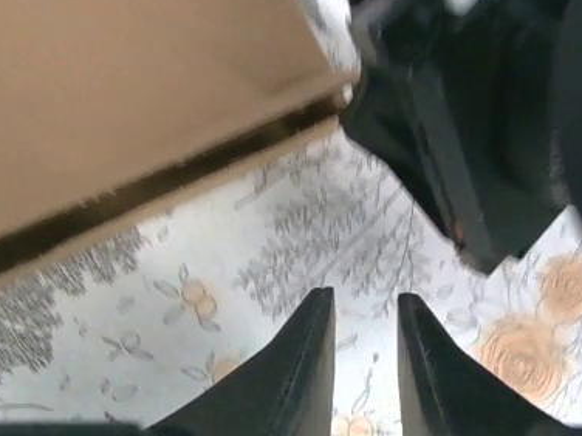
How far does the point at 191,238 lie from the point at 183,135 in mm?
64

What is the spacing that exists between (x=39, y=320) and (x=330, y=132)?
5.56 inches

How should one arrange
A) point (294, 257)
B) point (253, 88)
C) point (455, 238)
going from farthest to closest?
point (294, 257) > point (253, 88) > point (455, 238)

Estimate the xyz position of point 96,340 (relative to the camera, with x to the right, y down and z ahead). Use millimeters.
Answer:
(-78, 50, 284)

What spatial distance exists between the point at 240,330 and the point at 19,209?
0.335 feet

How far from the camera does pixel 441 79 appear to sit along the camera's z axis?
0.138 metres

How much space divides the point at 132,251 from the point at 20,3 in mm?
104

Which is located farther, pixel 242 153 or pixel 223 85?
pixel 242 153

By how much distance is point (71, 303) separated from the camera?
0.286m

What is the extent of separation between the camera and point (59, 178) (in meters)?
0.234

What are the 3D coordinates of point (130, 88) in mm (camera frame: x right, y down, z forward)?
(-56, -46, 249)

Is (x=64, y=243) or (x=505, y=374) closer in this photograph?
(x=64, y=243)

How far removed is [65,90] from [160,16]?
0.046 metres

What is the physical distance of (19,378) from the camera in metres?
0.280

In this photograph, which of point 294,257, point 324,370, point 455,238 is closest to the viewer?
point 324,370

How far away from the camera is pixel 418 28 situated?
5.24 inches

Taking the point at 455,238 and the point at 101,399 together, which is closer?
the point at 455,238

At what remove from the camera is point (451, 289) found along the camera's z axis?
11.50 inches

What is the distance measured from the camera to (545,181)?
0.167 meters

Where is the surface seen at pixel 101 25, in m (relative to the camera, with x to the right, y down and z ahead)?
(-0.069, -0.072, 0.259)

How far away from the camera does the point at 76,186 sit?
0.231 m

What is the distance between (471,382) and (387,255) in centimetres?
20.6

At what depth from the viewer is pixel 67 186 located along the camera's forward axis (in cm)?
23.2
